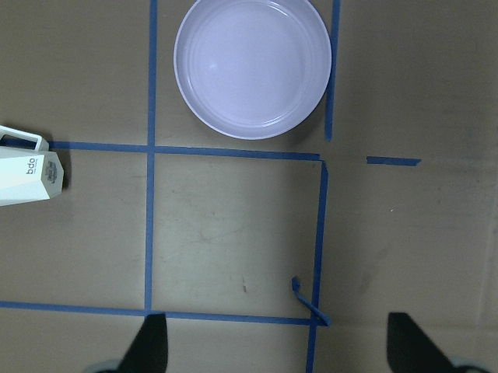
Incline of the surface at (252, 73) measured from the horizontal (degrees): 1 deg
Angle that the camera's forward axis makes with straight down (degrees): 7 deg
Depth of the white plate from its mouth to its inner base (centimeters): 1.8 centimeters
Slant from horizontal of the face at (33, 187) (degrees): 35 deg
